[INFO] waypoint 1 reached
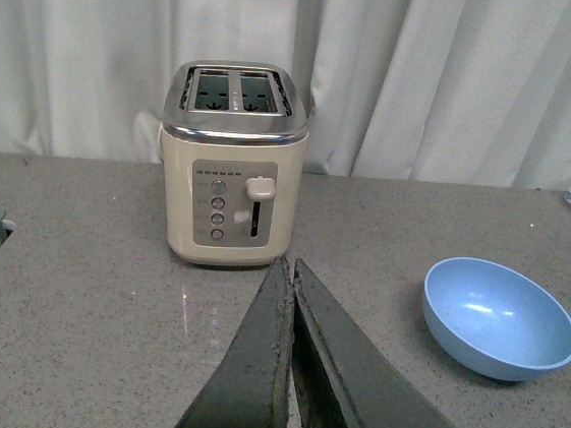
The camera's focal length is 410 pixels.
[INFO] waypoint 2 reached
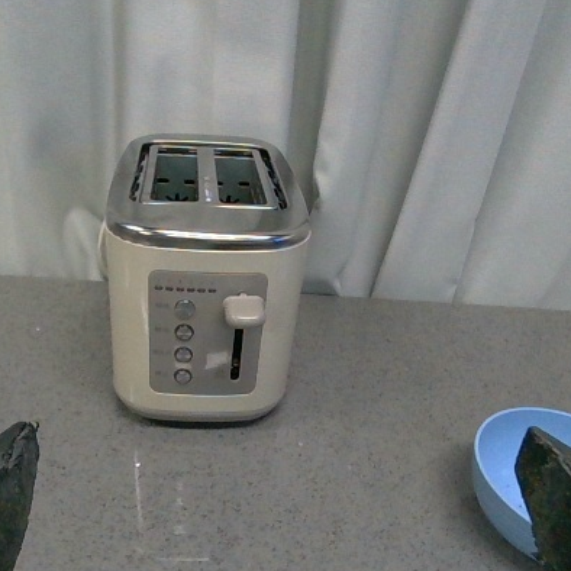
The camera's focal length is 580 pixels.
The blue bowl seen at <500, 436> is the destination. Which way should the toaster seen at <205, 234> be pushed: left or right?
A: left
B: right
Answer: B
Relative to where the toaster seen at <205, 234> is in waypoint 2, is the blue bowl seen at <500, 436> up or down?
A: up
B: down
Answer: B
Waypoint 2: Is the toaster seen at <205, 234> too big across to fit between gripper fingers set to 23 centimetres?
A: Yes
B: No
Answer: B
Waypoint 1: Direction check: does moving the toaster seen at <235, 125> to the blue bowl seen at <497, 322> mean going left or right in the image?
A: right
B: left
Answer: A
